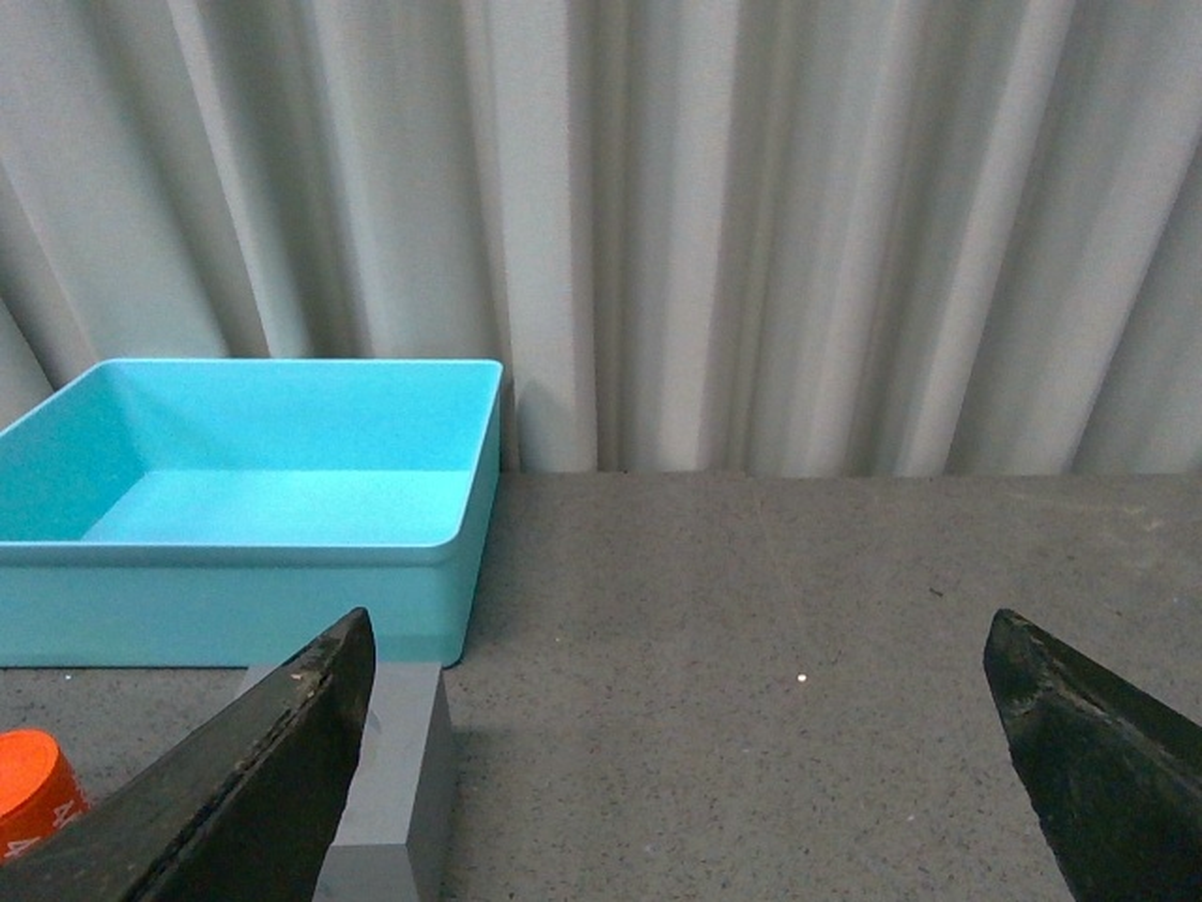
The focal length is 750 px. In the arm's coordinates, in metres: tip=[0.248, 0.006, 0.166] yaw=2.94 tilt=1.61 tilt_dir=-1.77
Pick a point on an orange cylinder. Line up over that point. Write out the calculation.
Orange cylinder: at (34, 792)
Going straight down, the gripper lands: below the picture
Error right in the picture ≈ -0.230 m
Error up in the picture ≈ 0.113 m
Picture right, in the arm's axes = (cos(yaw), sin(yaw)) = (cos(2.94), sin(2.94)) = (-0.980, 0.200)
Picture up, in the arm's axes = (-sin(yaw), cos(yaw)) = (-0.200, -0.980)
Move = error right * picture right + error up * picture up = -0.230 * (-0.980, 0.200) + 0.113 * (-0.200, -0.980) = (0.203, -0.157) m
New position = tip + move = (0.248, 0.006) + (0.203, -0.157) = (0.451, -0.151) m
Distance to move = sqrt(0.203^2 + (-0.157)^2) = 0.257 m
Already lined up (within 0.02 m)? 0.257 >= 0.02, so no
